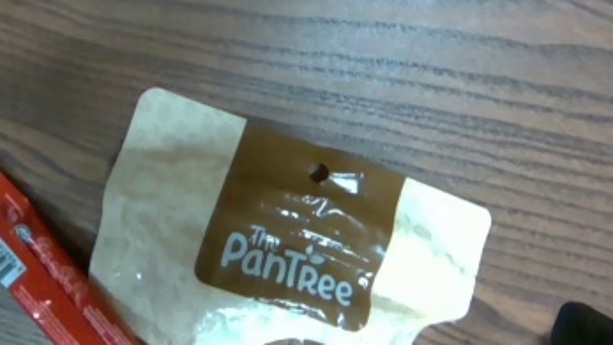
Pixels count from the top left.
The camera is separated from the brown-and-white Pantree pouch at (276, 262) by 22.3 cm.
A straight line from pixel (90, 239) to the brown-and-white Pantree pouch at (276, 262) would be 7.9 cm long.
From where the picture was taken, pixel (170, 317) is about 22.4 cm away.
Pixel (280, 276) is at a depth of 22.2 cm.
The distance from pixel (158, 84) to pixel (170, 317) is 9.2 cm.
Pixel (57, 331) appears at a camera distance of 22.2 cm.
